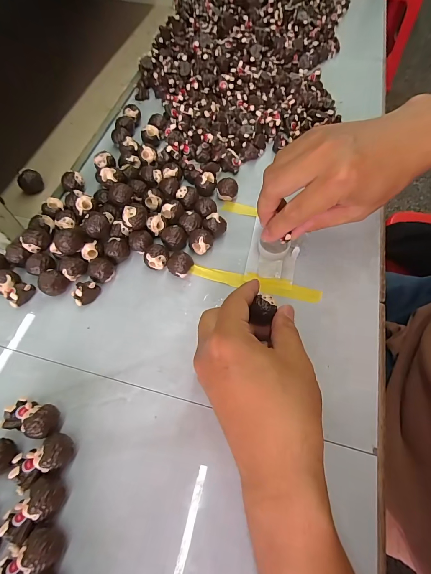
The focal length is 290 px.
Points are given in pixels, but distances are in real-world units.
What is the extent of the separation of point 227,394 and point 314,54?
0.538 metres

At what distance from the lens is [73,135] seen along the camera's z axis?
0.395 m

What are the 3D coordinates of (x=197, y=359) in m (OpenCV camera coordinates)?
(-0.013, 0.053, 0.215)

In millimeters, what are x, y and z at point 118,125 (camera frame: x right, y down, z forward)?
(-128, -212, 387)

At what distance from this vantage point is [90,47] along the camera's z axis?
2.195 feet

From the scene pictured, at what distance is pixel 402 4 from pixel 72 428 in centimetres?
209.5

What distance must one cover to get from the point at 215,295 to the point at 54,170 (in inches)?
10.05

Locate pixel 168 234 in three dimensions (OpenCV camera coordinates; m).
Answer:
(-0.048, -0.054, 0.301)

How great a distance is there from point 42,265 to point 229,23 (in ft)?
1.560

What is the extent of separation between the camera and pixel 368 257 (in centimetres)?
31.7

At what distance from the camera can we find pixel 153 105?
44.1 cm

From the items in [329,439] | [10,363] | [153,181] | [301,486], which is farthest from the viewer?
[153,181]

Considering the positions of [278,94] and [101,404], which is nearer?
[101,404]

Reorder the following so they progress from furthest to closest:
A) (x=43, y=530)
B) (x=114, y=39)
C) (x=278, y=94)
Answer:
1. (x=114, y=39)
2. (x=278, y=94)
3. (x=43, y=530)

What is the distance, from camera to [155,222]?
12.22 inches

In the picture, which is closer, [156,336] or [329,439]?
[329,439]

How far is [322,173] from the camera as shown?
0.230 m

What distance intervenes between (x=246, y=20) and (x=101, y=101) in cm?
26.8

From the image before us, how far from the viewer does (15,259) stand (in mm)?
293

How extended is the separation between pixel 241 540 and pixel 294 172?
277mm

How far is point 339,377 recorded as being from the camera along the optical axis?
260mm

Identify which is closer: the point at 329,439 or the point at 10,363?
the point at 329,439

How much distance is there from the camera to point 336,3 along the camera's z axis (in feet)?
1.813
